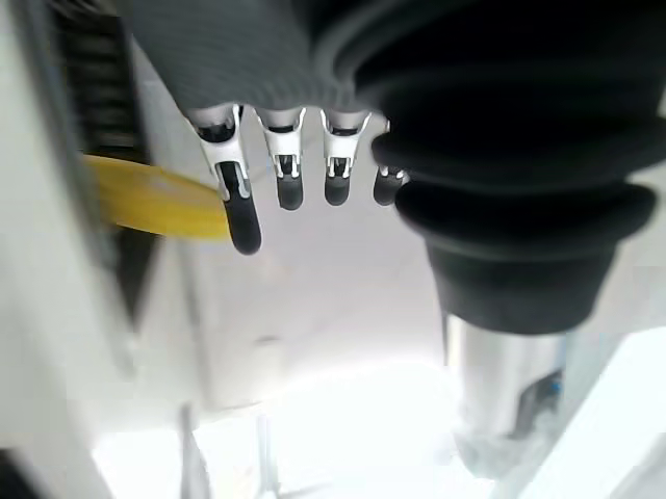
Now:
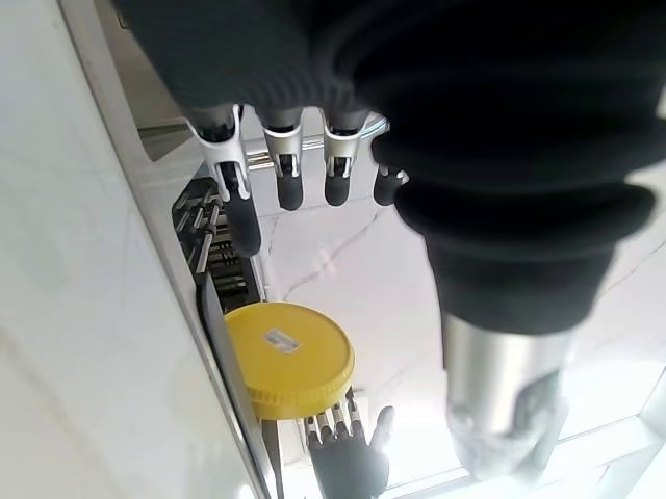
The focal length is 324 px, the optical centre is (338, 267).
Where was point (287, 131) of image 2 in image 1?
on the gripper
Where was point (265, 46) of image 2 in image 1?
on the gripper
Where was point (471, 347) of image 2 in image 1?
on the gripper
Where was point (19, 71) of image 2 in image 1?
out of view
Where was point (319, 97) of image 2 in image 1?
on the gripper
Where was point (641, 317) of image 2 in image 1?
hidden
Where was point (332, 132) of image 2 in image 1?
on the gripper
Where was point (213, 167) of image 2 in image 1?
on the gripper
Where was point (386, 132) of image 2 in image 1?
on the gripper
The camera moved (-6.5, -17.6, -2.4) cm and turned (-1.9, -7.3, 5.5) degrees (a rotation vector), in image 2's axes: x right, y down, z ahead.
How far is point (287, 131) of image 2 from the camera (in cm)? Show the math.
In image 1: it moves with the camera, so can't triangulate
Depth by eye ≈ 13.3 cm
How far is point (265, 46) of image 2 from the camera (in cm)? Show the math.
In image 1: it moves with the camera, so can't triangulate
Depth by eye ≈ 5.7 cm
